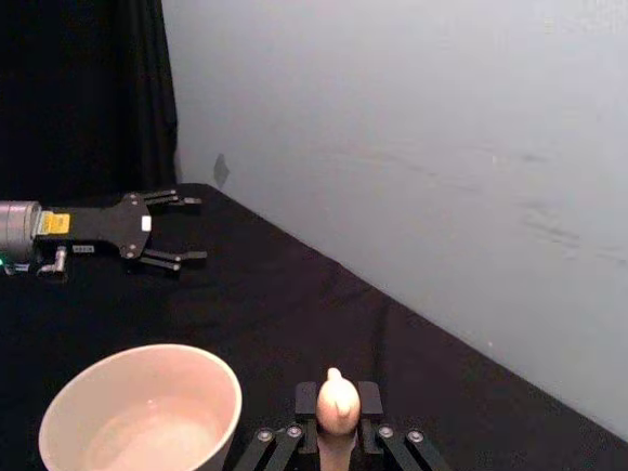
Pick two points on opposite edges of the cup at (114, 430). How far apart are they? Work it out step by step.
Real size ≈ 12.4 cm
Opposite edges: (40, 429), (233, 432)
Apparent size = sqrt((233 - 40)^2 + (432 - 429)^2) = 193 px
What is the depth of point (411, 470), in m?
0.12
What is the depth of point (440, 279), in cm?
50.5
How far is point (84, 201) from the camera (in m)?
0.78
